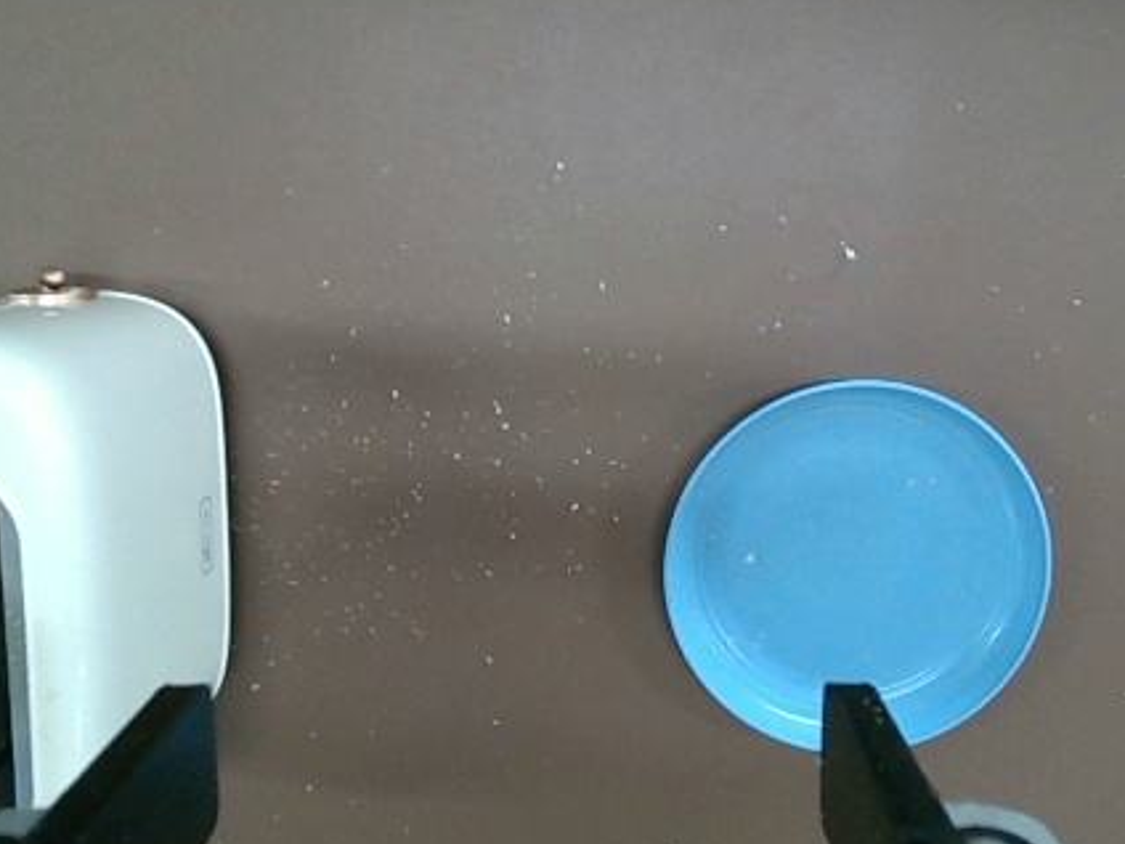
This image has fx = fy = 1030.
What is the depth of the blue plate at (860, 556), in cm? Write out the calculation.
True size ≈ 19.9 cm
Opposite edges: (664, 565), (1052, 565)
Size in the image = 1052 - 664 = 388 px
Depth = focal length × true size / size in the image = 1030 × 19.9 / 388 = 52.8 cm
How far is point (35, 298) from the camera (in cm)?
46.6
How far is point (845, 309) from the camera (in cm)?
53.2
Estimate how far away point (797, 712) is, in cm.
54.1
